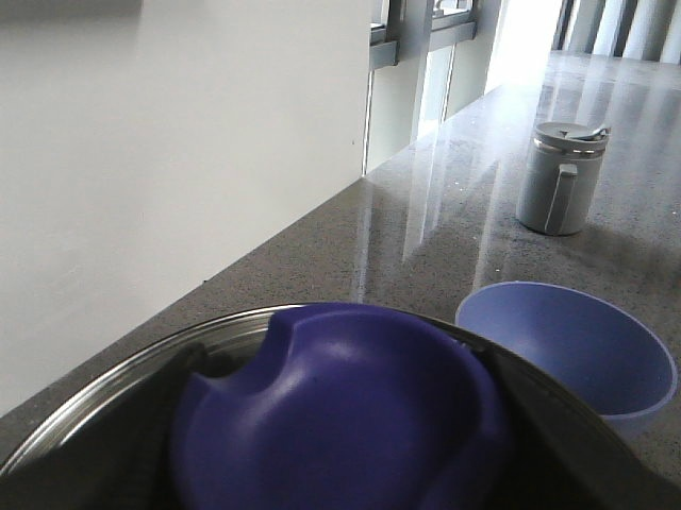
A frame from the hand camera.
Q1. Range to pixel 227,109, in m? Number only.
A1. 0.485

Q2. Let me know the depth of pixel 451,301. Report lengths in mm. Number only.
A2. 531

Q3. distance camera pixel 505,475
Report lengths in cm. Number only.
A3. 10.0

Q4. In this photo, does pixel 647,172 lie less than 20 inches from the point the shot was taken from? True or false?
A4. False

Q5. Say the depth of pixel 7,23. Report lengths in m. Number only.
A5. 0.299

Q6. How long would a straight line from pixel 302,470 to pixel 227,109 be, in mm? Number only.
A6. 438

